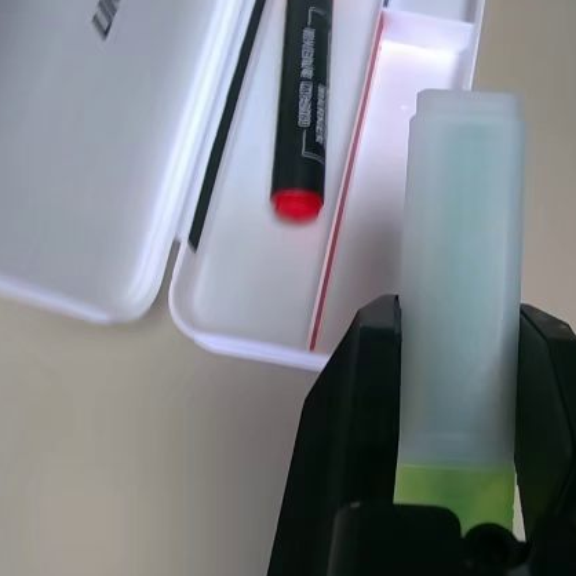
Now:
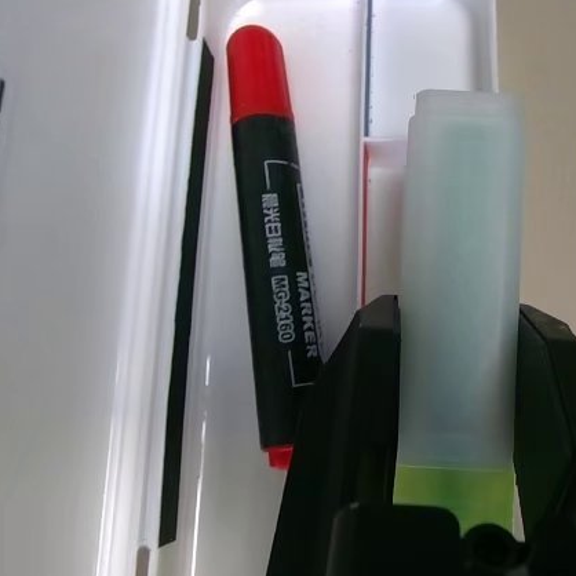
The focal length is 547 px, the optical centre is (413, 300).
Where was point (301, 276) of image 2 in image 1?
[320, 89]
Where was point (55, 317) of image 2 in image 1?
[158, 56]
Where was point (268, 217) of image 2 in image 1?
[304, 45]
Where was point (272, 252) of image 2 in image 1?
[303, 68]
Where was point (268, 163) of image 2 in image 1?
[311, 10]
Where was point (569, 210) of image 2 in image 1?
[516, 94]
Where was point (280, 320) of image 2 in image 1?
[301, 112]
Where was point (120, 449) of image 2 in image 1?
[174, 169]
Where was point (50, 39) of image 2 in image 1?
out of view
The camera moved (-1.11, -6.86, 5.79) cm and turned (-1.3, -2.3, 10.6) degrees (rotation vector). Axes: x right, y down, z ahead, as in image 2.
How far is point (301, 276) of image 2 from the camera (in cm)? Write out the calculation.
Same point in image 1: (320, 89)
Lens distortion: small
With the camera's turn undone = (320, 89) rotated by (1.3, 2.3, -10.6) degrees = (303, 95)
Parallax in y = 95 - 276 = -181 px
Pixels from centre = 95 - 300 = -205 px
Depth = (focal length * move down - pixels from centre * move ahead) / parallax = (547 * (-6.86) - (-205) * 5.79) / (-181) = (-3752.42 - (-1186.95)) / (-181) = -2565.47 / (-181) = 14.2 cm
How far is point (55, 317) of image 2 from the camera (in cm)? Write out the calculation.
Same point in image 1: (158, 56)
Lens distortion: small
With the camera's turn undone = (158, 56) rotated by (1.3, 2.3, -10.6) degrees = (141, 95)
Parallax in y = 95 - 317 = -222 px
Pixels from centre = 95 - 300 = -205 px
Depth = (focal length * move down - pixels from centre * move ahead) / parallax = (547 * (-6.86) - (-205) * 5.79) / (-222) = (-3752.42 - (-1186.95)) / (-222) = -2565.47 / (-222) = 11.6 cm
